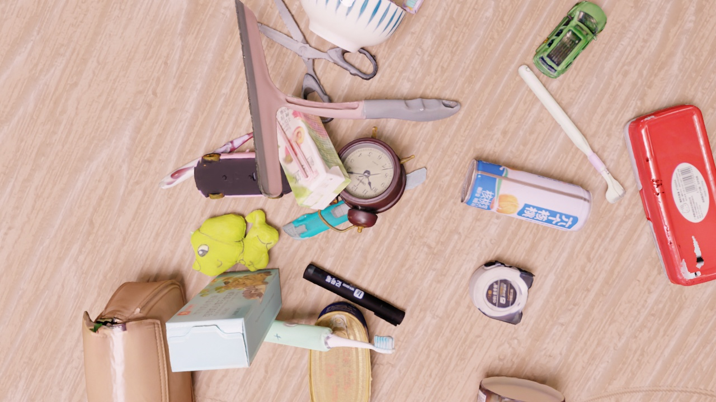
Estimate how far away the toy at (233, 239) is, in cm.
61.3
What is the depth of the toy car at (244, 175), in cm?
60.3
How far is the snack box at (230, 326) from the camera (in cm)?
55.0
